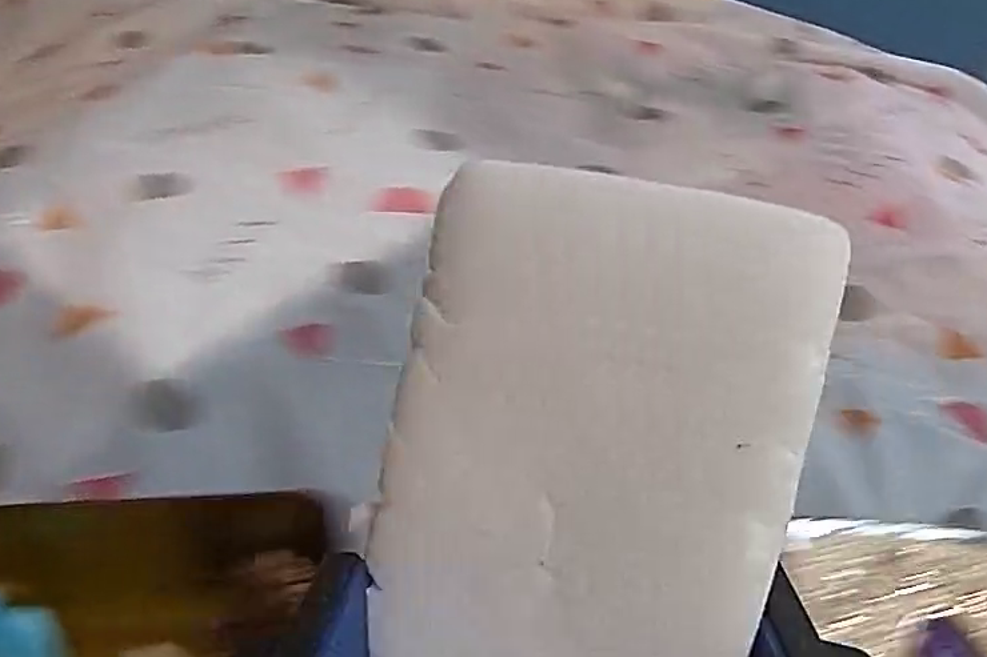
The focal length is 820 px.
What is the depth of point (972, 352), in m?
0.501
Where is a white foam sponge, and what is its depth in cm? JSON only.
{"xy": [608, 393], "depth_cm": 10.7}
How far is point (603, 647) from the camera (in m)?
0.105
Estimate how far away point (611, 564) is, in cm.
10.5
